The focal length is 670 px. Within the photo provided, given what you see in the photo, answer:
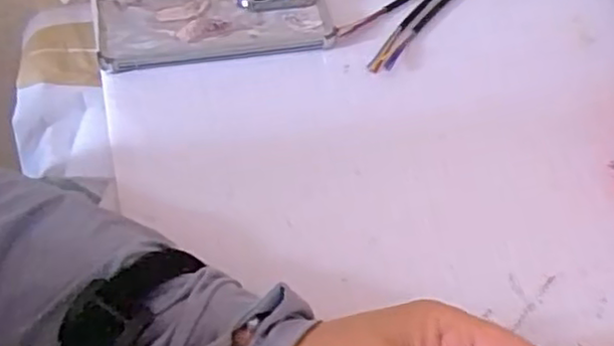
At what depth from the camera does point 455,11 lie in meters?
0.506

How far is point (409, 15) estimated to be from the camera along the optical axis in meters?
0.499

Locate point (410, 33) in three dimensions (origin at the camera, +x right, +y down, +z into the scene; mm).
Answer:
(76, -102, 489)

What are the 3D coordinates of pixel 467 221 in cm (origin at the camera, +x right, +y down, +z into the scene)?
(9.4, 2.8, 39.4)

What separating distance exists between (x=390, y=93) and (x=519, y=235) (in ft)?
0.421

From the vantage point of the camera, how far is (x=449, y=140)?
0.432 meters

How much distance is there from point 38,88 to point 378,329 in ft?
0.999

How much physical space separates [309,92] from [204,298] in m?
0.195

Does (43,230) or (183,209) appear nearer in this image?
(43,230)

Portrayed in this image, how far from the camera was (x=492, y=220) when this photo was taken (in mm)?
397

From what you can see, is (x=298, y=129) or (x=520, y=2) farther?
(x=520, y=2)

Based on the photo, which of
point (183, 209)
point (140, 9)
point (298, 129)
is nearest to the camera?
point (183, 209)

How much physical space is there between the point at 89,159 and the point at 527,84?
0.975 feet

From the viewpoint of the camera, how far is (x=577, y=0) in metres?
0.522

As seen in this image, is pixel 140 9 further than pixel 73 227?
Yes

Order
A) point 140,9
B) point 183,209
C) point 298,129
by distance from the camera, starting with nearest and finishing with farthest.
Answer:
point 183,209 → point 298,129 → point 140,9

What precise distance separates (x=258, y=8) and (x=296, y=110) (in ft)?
0.307

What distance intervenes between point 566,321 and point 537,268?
0.106 ft

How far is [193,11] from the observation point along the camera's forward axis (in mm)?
481

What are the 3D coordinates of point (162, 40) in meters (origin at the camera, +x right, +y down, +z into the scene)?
(-0.102, -0.093, 0.467)

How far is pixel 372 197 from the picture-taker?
0.404 metres

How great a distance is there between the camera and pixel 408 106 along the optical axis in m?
0.447

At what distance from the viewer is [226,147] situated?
1.395ft
